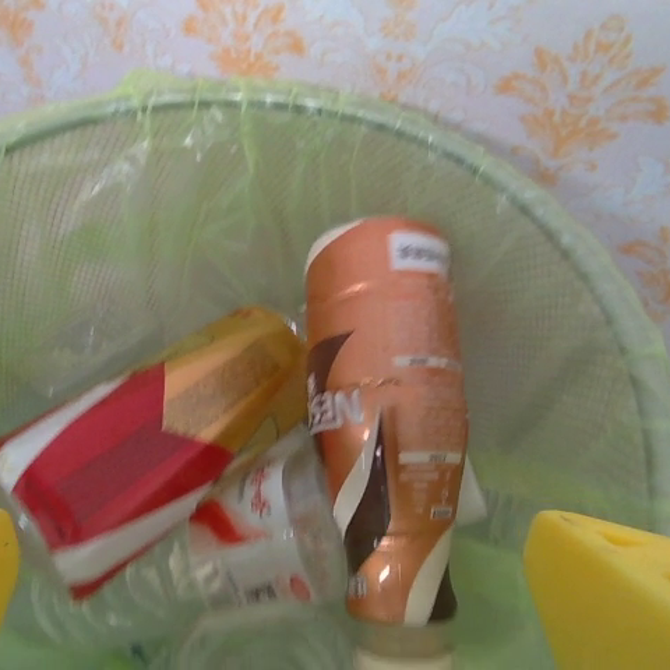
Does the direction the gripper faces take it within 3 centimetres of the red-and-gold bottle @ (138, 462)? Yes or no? No
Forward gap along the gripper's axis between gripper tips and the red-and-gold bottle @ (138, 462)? About 93 millimetres
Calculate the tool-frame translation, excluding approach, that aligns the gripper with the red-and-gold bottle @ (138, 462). Left 49 millimetres / down 61 millimetres
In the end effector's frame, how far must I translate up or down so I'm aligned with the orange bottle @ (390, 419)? Down 21 millimetres
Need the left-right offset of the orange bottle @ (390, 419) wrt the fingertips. Right 35 millimetres
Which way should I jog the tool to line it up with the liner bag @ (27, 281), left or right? Left
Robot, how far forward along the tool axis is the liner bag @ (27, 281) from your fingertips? About 162 millimetres
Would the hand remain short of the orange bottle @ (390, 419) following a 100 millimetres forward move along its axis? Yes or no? No
